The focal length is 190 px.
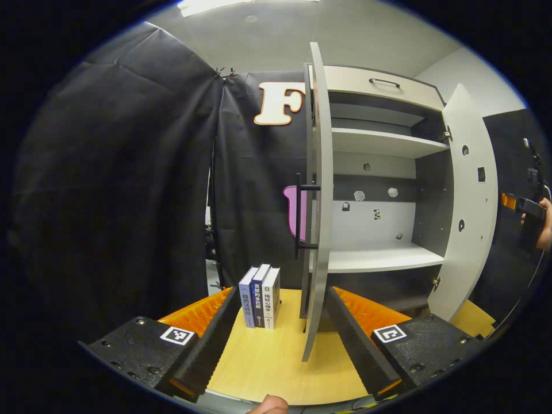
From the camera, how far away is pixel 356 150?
0.657 metres

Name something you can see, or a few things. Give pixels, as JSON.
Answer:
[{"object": "worktop", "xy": [282, 368]}]

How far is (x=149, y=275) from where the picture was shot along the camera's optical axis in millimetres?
474

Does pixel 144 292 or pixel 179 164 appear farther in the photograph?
pixel 179 164

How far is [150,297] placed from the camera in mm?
466

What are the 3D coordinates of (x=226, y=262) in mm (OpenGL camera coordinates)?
(-244, -306, -836)

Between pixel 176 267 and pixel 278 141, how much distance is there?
75.4 cm

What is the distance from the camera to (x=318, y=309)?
0.238 metres

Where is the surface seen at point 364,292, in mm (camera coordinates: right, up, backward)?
(346, -383, -588)

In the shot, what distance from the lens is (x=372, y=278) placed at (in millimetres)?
693

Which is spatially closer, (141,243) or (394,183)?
(141,243)

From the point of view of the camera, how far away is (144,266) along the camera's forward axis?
0.460 m

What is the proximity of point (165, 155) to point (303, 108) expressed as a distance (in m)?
0.638

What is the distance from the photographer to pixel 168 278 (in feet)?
1.905

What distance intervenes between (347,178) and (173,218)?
0.714m

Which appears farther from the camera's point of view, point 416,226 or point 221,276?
point 221,276

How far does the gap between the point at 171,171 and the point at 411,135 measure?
1.043 metres

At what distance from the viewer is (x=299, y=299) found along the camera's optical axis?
0.777 meters
